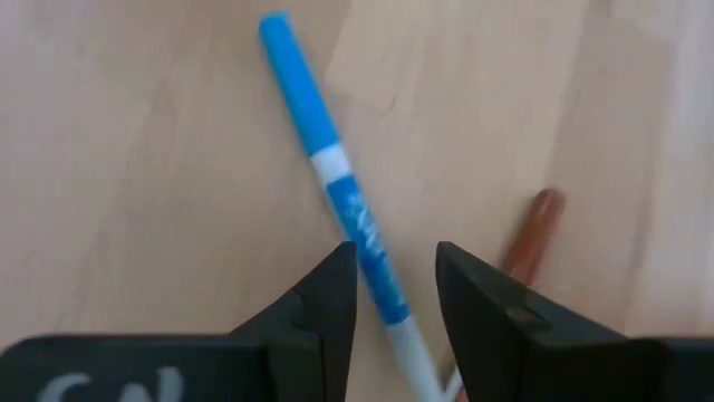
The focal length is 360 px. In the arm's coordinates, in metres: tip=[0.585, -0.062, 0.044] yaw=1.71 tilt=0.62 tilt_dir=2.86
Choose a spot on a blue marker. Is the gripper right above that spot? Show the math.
Blue marker: at (335, 179)
Going straight down, the gripper lands at: (384, 264)
Gap right in the picture ≈ -0.017 m
Gap up in the picture ≈ 0.027 m
Picture right, in the arm's axes = (cos(yaw), sin(yaw)) = (cos(1.71), sin(1.71)) = (-0.139, 0.990)
Picture up, in the arm's axes = (-sin(yaw), cos(yaw)) = (-0.990, -0.139)
Move = gap right * picture right + gap up * picture up = -0.017 * (-0.139, 0.990) + 0.027 * (-0.990, -0.139) = (-0.024, -0.021) m
Goal = tip + move = (0.585, -0.062) + (-0.024, -0.021) = (0.561, -0.083) m
Distance to move = sqrt((-0.024)^2 + (-0.021)^2) = 0.032 m
Lined up (within 0.02 m)? 0.032 >= 0.02, so no
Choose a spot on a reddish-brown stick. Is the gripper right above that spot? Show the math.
Reddish-brown stick: at (533, 235)
Going straight down, the gripper lands at: (384, 264)
Gap right in the picture ≈ 0.058 m
Gap up in the picture ≈ 0.011 m
Picture right, in the arm's axes = (cos(yaw), sin(yaw)) = (cos(1.71), sin(1.71)) = (-0.139, 0.990)
Picture up, in the arm's axes = (-sin(yaw), cos(yaw)) = (-0.990, -0.139)
Move = gap right * picture right + gap up * picture up = 0.058 * (-0.139, 0.990) + 0.011 * (-0.990, -0.139) = (-0.019, 0.056) m
Goal = tip + move = (0.585, -0.062) + (-0.019, 0.056) = (0.566, -0.006) m
Distance to move = sqrt((-0.019)^2 + 0.056^2) = 0.059 m
Lined up (within 0.02 m)? 0.059 >= 0.02, so no
